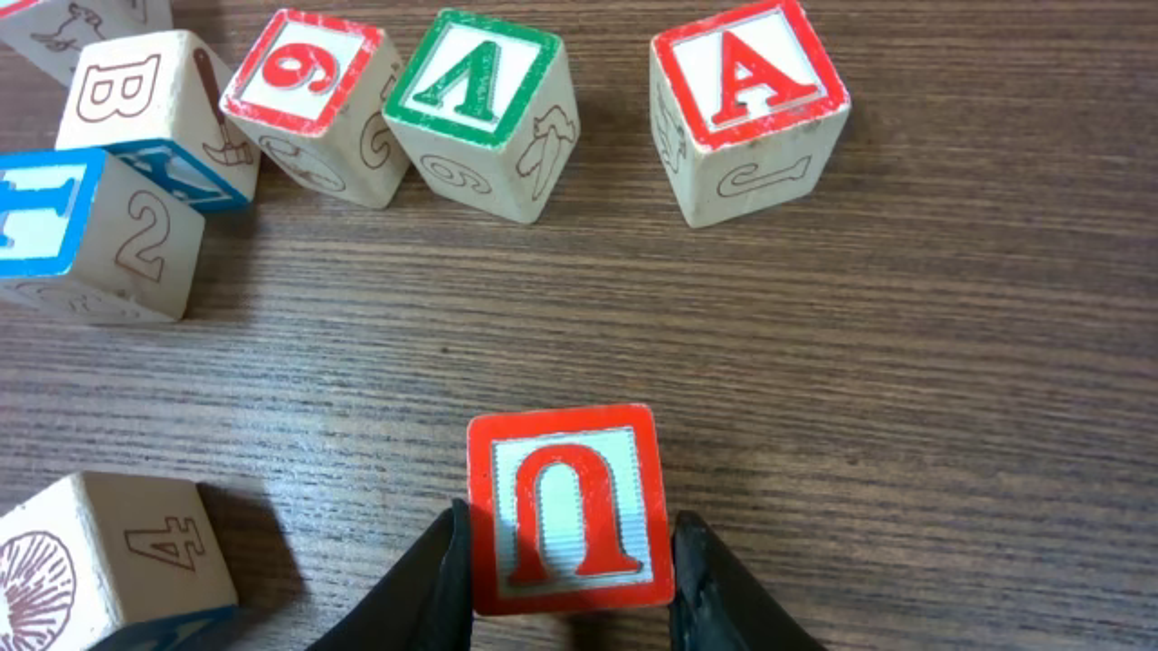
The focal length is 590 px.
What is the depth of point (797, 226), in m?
0.136
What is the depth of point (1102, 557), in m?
0.107
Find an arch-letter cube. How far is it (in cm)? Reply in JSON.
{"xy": [480, 107], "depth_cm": 11.8}
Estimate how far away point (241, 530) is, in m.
0.129
